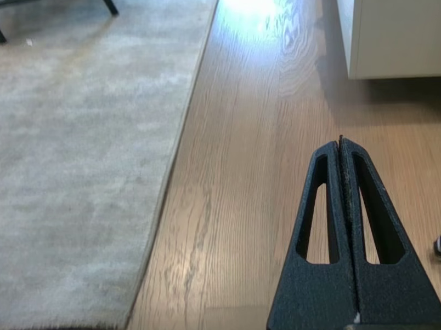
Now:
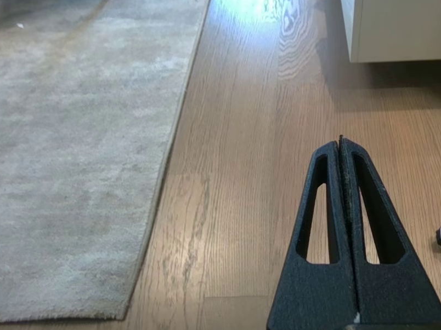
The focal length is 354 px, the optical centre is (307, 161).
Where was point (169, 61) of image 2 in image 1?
[173, 77]
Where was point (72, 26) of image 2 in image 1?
[79, 43]
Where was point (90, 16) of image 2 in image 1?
[97, 34]
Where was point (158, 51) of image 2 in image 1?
[162, 67]
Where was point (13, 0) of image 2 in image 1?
[23, 18]
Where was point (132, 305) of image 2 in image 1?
[134, 315]
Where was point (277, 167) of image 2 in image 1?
[278, 179]
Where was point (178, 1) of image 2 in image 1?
[182, 20]
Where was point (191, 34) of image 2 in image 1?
[194, 51]
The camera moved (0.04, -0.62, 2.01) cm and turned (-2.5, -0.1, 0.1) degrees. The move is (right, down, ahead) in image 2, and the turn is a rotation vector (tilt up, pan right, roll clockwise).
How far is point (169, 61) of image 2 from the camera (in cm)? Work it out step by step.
In image 1: (173, 77)
Lens distortion: small
Corrected for the turn = (173, 77) rotated by (2.5, 0.1, -0.1) degrees = (172, 61)
Parallax in x = 172 - 169 = 3 px, too small to triangulate
Estimated depth ≈ 111.2 cm
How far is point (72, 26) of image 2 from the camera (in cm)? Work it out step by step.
In image 1: (79, 43)
Lens distortion: small
Corrected for the turn = (79, 43) rotated by (2.5, 0.1, -0.1) degrees = (76, 26)
Parallax in x = 76 - 72 = 4 px, too small to triangulate
Estimated depth ≈ 123.2 cm
